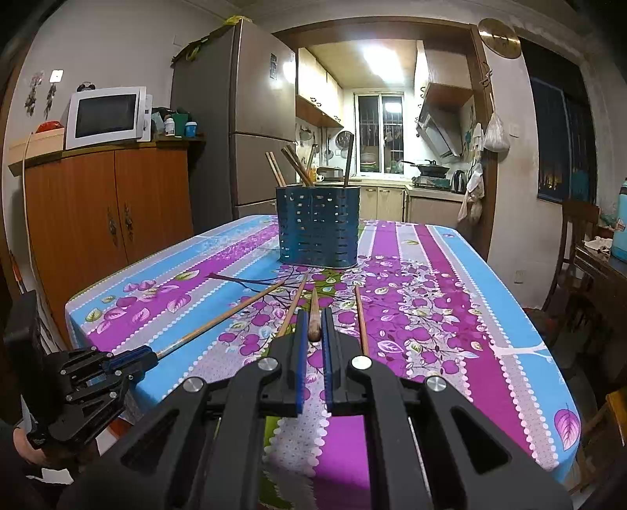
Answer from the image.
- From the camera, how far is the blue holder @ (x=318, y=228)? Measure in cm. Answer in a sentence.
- The camera's distance to the blue holder @ (x=318, y=228) comes out to 40.0 centimetres.
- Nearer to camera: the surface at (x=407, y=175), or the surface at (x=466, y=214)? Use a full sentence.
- The nearer to the camera, of the surface at (x=407, y=175) and the surface at (x=466, y=214), is the surface at (x=466, y=214).
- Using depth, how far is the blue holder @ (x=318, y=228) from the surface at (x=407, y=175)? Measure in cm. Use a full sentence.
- A string stretched from the blue holder @ (x=318, y=228) to the surface at (x=407, y=175) would measure 344.1 centimetres.
